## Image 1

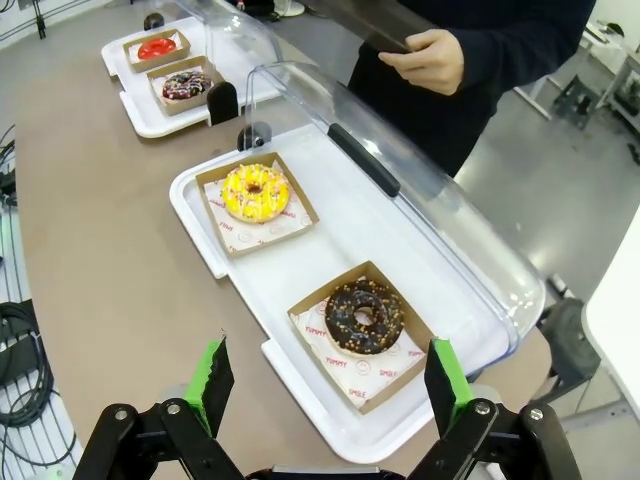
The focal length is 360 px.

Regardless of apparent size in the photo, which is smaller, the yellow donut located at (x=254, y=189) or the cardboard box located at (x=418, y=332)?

yellow donut

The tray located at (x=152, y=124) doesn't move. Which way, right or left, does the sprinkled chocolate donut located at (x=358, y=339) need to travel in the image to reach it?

left

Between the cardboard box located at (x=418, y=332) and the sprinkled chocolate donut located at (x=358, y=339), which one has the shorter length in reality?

sprinkled chocolate donut

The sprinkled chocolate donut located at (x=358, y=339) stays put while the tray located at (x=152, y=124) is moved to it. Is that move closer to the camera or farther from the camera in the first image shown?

closer

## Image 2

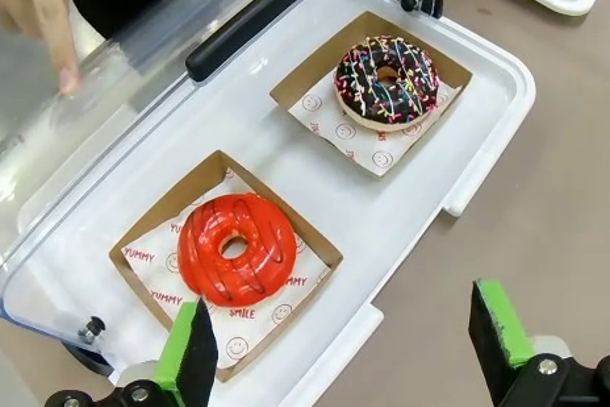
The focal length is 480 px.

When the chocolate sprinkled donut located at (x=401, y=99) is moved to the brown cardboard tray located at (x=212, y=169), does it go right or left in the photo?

left

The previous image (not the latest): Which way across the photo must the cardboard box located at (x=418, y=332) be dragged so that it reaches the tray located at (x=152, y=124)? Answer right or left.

left

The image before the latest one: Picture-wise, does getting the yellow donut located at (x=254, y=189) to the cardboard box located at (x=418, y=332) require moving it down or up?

down

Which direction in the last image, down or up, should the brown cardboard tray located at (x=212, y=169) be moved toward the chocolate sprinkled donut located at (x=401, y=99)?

up

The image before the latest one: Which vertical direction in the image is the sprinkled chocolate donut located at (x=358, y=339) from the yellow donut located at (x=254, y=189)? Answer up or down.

down

